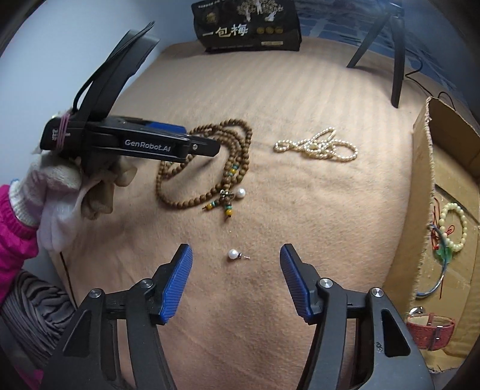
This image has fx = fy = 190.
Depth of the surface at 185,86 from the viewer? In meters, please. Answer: 0.308 meters
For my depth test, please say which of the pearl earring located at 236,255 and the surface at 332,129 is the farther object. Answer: the surface at 332,129
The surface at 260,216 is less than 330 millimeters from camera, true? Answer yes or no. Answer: yes
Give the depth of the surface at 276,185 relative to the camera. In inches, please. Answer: 6.9 inches
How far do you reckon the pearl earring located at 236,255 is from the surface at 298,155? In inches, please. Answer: 4.7 inches
